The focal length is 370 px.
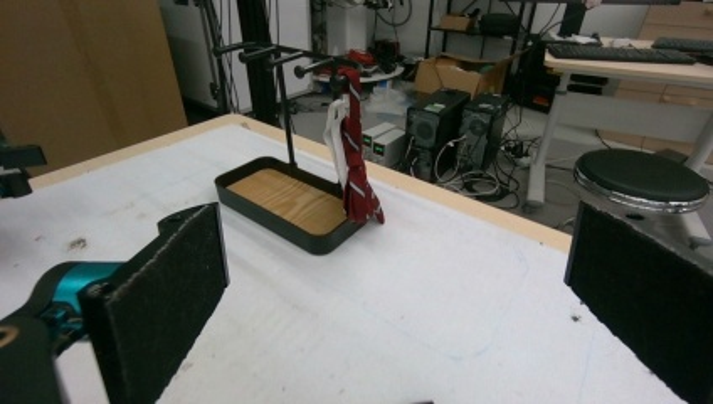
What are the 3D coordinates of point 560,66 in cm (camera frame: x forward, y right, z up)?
(123.6, 69.6, 45.9)

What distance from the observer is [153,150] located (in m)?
0.623

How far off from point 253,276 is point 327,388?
0.144m

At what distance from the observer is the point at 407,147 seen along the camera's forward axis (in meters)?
1.773

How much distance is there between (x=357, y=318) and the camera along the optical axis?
336 mm

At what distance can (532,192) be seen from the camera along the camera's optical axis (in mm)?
1601

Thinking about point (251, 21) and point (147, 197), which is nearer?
point (147, 197)

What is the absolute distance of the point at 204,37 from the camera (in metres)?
2.002

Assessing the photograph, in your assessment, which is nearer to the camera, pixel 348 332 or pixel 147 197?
pixel 348 332

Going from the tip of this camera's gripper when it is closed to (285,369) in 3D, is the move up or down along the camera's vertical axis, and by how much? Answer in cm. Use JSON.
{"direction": "down", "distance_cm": 12.9}

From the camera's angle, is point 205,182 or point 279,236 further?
point 205,182

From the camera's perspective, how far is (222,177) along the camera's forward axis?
493 millimetres

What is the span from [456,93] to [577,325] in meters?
1.661

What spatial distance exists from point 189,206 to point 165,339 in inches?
18.15

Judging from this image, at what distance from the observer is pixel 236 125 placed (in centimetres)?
72.0

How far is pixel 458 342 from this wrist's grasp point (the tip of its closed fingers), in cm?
24.7

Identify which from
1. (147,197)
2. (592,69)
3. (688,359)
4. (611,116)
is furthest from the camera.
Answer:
(611,116)

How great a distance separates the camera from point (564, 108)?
65.39 inches

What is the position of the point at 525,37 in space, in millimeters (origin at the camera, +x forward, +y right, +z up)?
(2558, 1191, 1150)

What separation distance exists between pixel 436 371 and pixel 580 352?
12.7cm

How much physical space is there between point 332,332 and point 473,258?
0.180 metres

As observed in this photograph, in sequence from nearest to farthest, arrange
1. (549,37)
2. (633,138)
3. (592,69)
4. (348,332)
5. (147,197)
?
1. (348,332)
2. (147,197)
3. (592,69)
4. (549,37)
5. (633,138)

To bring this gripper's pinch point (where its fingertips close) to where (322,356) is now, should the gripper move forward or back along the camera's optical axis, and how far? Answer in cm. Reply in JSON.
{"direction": "forward", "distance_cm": 19.1}

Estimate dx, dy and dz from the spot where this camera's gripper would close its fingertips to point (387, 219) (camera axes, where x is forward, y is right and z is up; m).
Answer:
(0.351, 0.031, -0.017)

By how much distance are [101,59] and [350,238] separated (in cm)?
175.2

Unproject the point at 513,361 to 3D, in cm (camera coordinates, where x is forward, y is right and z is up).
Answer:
(30.1, 13.0, -13.2)

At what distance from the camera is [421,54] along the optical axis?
11.038 ft
